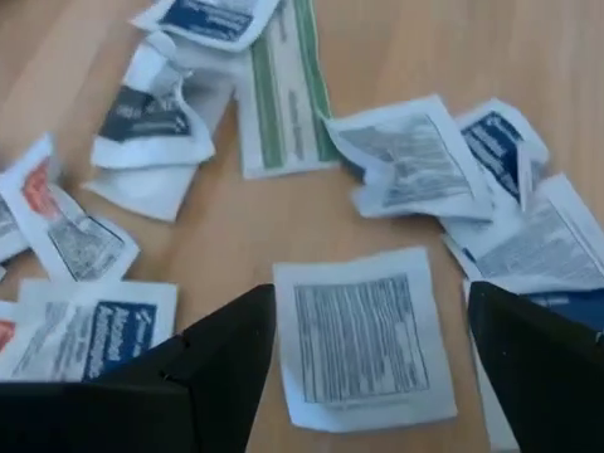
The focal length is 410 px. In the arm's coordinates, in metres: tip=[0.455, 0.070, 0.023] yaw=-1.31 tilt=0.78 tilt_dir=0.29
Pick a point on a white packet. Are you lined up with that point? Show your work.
White packet: at (360, 334)
Going straight down, the gripper lands at: (367, 312)
Gap right in the picture ≈ -0.002 m
Gap up in the picture ≈ -0.007 m
Picture right, in the arm's axes = (cos(yaw), sin(yaw)) = (cos(-1.31), sin(-1.31)) = (0.258, -0.966)
Picture up, in the arm's axes = (-sin(yaw), cos(yaw)) = (0.966, 0.258)
Move = gap right × picture right + gap up × picture up = -0.002 × (0.258, -0.966) + (-0.007) × (0.966, 0.258) = (-0.007, 0.000) m
Goal = tip + move = (0.455, 0.070) + (-0.007, 0.000) = (0.448, 0.070) m
Length of the move = √((-0.007)² + 0.000²) = 0.007 m
Lined up (within 0.02 m)? 0.007 < 0.02, so yes
